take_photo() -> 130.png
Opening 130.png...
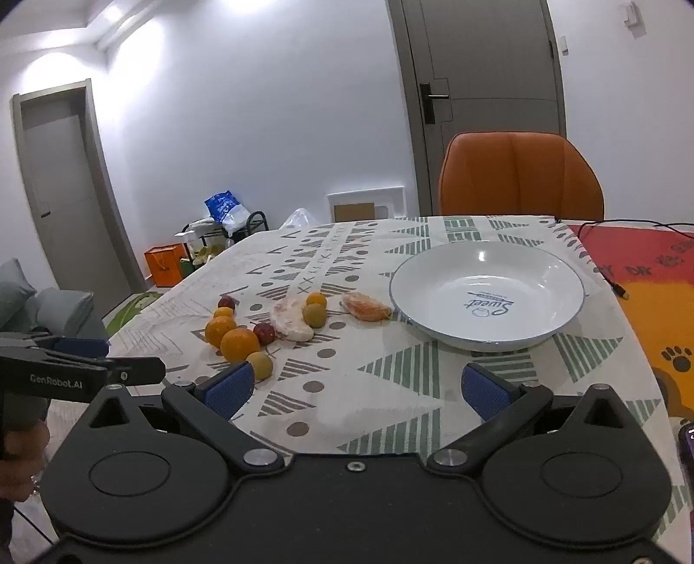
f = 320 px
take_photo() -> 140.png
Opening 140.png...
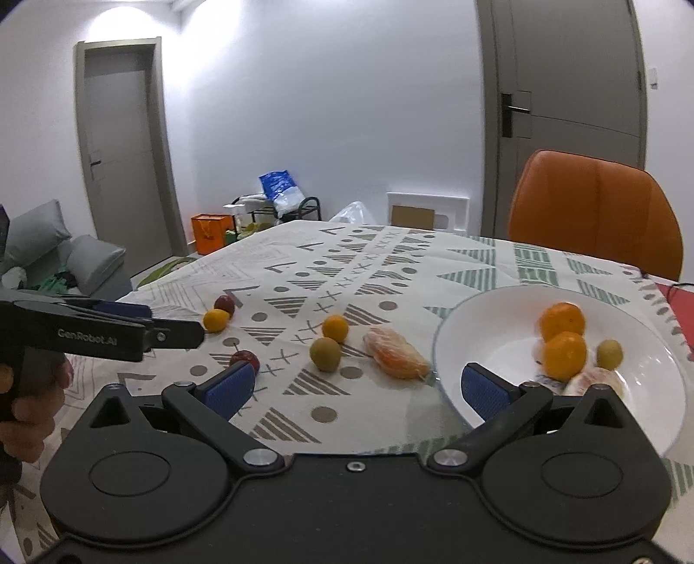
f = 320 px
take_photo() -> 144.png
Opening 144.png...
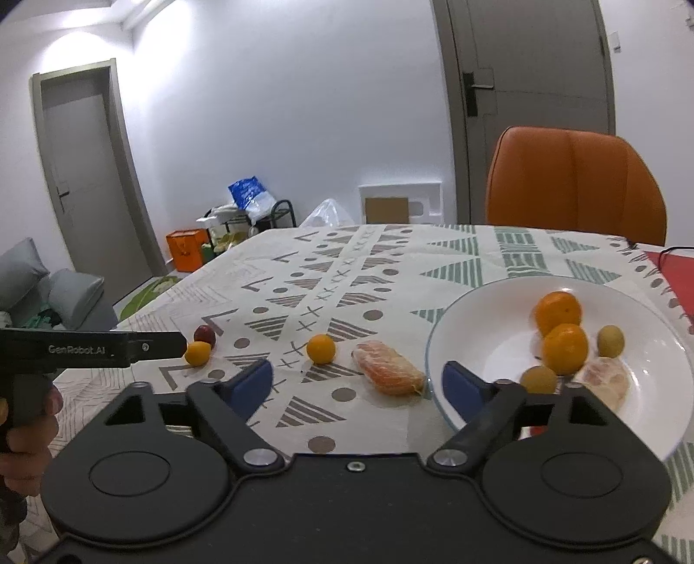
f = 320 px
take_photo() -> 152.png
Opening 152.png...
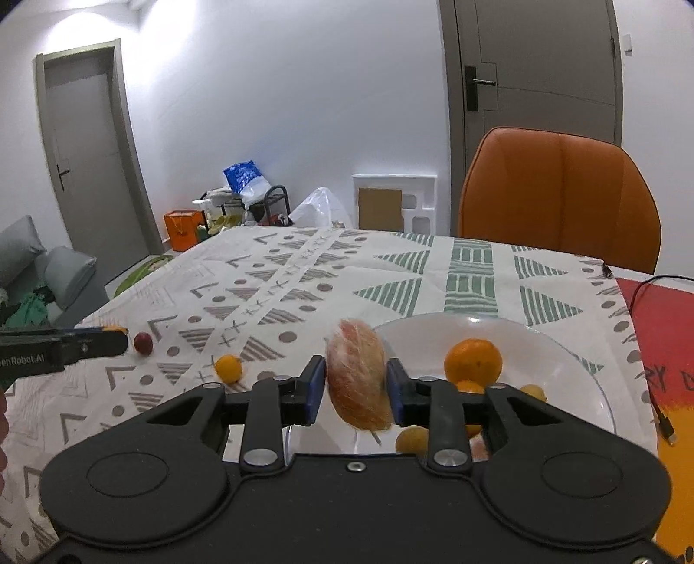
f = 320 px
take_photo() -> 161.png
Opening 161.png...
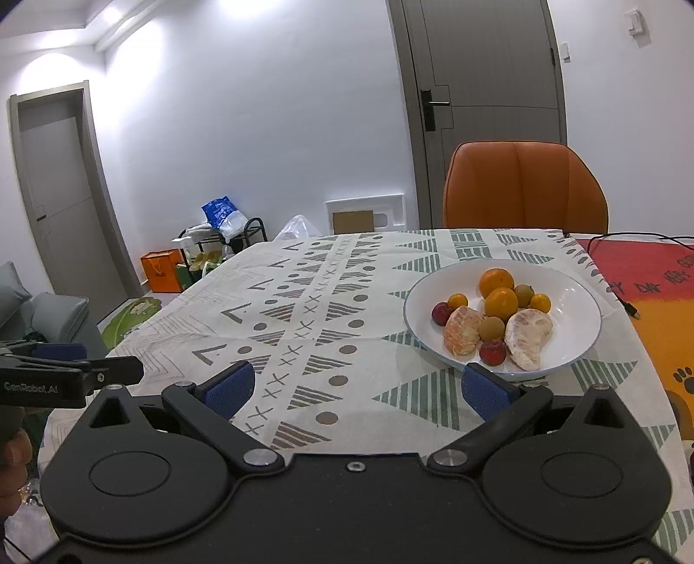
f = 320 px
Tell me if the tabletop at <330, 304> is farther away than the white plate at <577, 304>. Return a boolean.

true

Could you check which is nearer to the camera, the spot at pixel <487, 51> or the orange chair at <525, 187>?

the orange chair at <525, 187>

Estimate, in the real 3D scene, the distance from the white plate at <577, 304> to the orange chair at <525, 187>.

59.8 cm

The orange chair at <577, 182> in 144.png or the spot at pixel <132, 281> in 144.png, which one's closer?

the orange chair at <577, 182> in 144.png

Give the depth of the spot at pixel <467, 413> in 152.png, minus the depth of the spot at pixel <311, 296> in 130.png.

-29.7 cm

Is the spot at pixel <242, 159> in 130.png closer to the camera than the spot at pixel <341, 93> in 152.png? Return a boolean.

false

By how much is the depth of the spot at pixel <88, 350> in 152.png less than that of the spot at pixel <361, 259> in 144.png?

28.3 cm

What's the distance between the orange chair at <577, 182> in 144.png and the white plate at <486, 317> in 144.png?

59.8 cm

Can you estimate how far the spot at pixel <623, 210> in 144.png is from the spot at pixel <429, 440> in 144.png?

73.1 cm

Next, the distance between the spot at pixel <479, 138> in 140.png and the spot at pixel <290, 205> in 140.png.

114.7 cm

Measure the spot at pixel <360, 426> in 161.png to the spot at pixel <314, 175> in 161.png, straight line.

177.1 cm

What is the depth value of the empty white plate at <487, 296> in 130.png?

34.4 cm

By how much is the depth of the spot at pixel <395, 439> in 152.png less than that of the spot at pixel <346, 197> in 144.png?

161.9 cm

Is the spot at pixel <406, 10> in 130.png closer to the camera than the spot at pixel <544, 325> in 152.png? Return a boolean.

false

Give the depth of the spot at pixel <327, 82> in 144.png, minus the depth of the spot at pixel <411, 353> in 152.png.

125.9 cm

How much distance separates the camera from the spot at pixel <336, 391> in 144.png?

23.6 cm

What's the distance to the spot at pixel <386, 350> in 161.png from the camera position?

32.2 cm

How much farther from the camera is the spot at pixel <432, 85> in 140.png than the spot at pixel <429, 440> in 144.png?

121.9 cm

